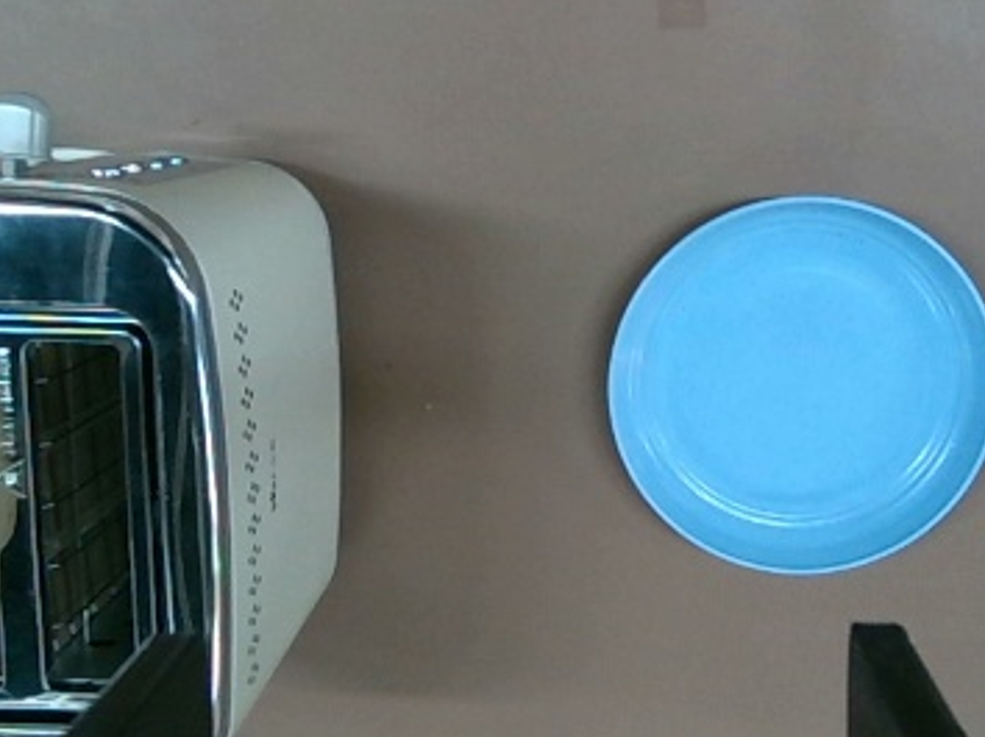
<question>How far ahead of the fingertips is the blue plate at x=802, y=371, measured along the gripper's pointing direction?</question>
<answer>39.8 centimetres</answer>
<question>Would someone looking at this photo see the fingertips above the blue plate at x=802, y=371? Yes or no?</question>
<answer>No</answer>
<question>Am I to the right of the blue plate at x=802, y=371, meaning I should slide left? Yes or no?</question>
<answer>No</answer>
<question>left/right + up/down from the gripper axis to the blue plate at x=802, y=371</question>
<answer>Right: 11.3 centimetres and down: 3.8 centimetres</answer>
